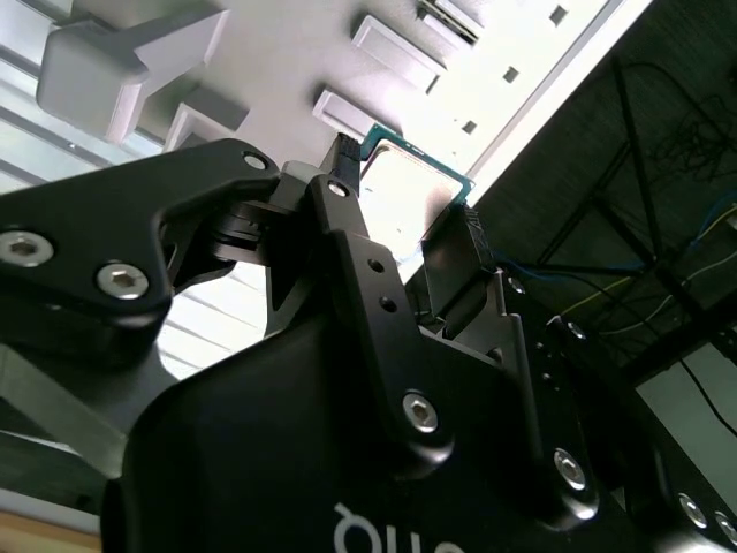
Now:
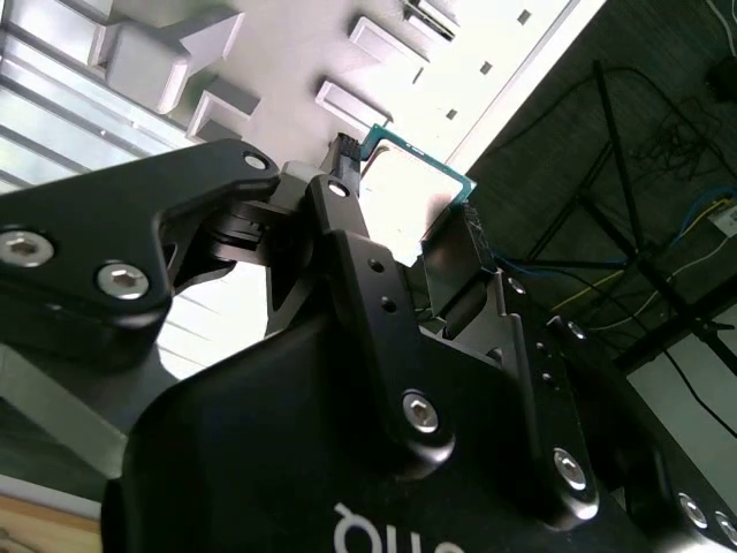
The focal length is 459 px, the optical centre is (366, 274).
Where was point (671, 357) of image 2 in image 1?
[688, 367]
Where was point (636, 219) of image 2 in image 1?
[654, 225]
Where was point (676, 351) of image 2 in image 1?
[693, 362]
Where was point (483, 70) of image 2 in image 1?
[507, 77]
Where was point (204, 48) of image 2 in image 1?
[176, 54]
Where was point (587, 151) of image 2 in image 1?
[603, 151]
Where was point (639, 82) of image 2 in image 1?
[659, 79]
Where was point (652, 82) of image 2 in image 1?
[673, 79]
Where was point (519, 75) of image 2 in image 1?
[550, 83]
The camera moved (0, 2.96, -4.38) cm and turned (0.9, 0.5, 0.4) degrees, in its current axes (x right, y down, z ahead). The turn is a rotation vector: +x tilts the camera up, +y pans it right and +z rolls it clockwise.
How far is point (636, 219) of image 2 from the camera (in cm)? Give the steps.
Match in image 1: (654, 225)
Lens distortion: small
Without the rotation = (654, 225) rotated by (-0.9, -0.5, -0.4) degrees = (648, 231)
Shift in x = 648 - 636 = 12 px
Pixels from centre = 648 - 366 = 282 px
Depth = (focal length * move right - pixels from centre * move ahead) / shift = (459 * 0 - 282 * (-4.38)) / 12 = (0 - (-1235.16)) / 12 = 1235.16 / 12 = 102.9 cm
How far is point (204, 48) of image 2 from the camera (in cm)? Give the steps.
Match in image 1: (176, 54)
Lens distortion: small
Without the rotation = (176, 54) rotated by (-0.9, -0.5, -0.4) degrees = (171, 63)
Shift in x = 171 - 204 = -33 px
Pixels from centre = 171 - 366 = -195 px
Depth = (focal length * move right - pixels from centre * move ahead) / shift = (459 * 0 - (-195) * (-4.38)) / (-33) = (0 - 854.1) / (-33) = -854.1 / (-33) = 25.9 cm
